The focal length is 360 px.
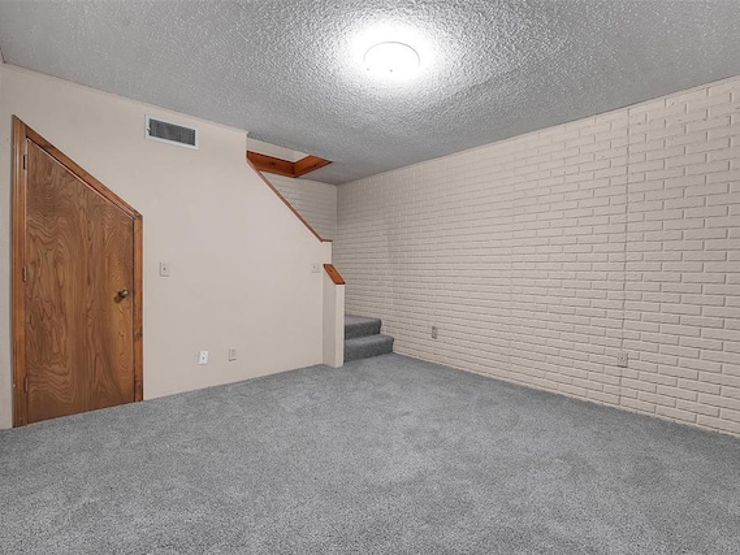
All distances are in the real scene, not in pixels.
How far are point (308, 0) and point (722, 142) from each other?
9.46ft

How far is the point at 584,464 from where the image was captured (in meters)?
2.08

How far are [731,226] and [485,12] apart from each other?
7.32ft

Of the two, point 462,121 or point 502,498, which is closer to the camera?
point 502,498

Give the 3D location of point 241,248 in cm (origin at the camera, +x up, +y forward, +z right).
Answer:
(28, 359, -125)

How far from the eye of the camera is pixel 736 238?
2434 mm

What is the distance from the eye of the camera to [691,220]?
2616mm

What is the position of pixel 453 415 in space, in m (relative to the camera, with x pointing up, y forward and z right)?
(-1.06, 2.80, 0.65)

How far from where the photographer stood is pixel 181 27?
207cm

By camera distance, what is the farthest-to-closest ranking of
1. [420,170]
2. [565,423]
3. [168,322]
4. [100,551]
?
[420,170] > [168,322] > [565,423] > [100,551]

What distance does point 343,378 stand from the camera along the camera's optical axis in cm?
368

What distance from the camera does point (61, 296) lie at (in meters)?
2.67

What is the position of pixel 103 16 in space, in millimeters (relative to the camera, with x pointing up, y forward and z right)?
(1399, 1988, -1425)

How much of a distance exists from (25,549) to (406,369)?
315 centimetres

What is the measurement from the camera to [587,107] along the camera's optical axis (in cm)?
292

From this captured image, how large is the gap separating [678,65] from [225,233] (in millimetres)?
3664

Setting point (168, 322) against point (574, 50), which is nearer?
point (574, 50)

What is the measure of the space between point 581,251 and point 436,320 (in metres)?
1.79

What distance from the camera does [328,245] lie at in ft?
14.1

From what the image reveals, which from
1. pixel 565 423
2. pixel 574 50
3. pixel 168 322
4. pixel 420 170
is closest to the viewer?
pixel 574 50

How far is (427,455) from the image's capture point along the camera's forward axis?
7.12 feet

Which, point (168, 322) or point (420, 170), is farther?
point (420, 170)

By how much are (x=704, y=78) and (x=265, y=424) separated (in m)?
3.86
